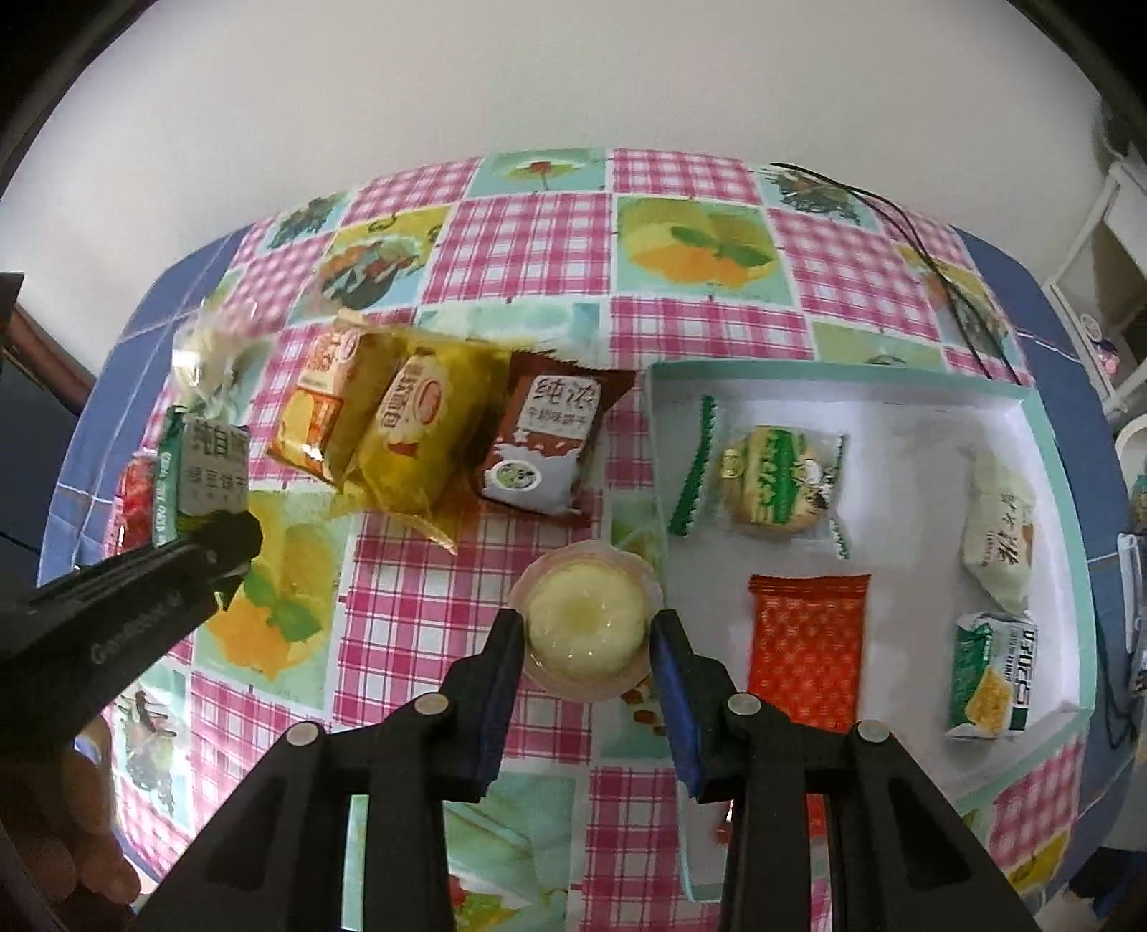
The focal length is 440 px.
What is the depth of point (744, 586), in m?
0.181
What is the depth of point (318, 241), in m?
0.296
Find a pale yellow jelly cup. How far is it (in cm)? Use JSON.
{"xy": [583, 690], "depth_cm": 11.7}
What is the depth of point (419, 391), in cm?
17.2
